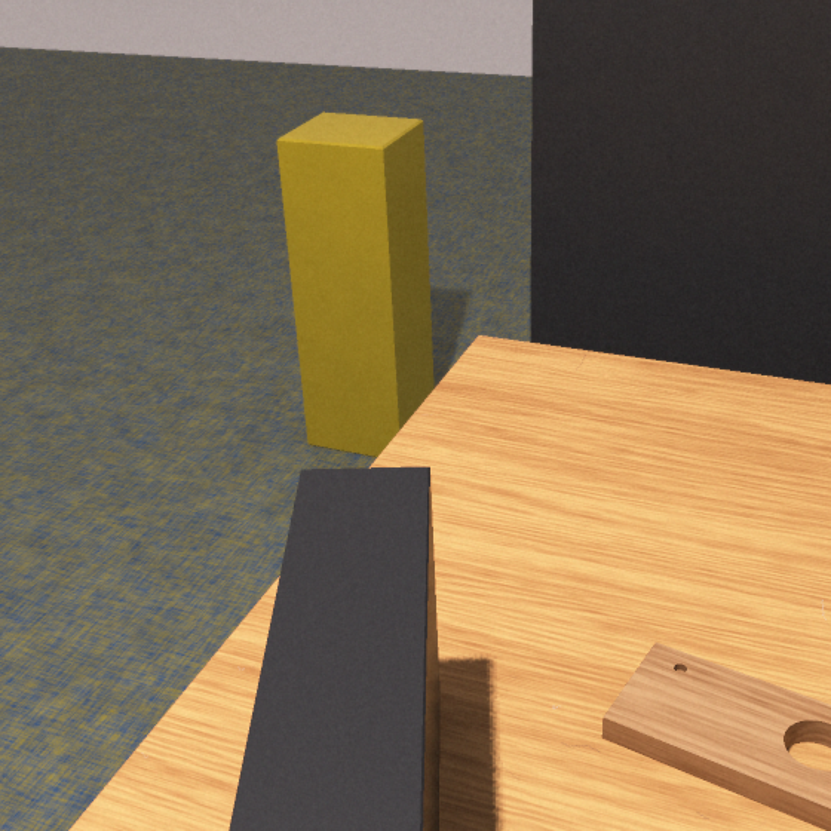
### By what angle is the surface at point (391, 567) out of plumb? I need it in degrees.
90

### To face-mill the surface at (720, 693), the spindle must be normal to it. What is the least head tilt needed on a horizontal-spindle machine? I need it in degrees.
90

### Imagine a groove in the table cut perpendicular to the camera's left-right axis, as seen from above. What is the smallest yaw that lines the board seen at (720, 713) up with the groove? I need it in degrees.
55

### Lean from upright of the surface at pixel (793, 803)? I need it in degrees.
0

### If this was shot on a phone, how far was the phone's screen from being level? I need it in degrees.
60

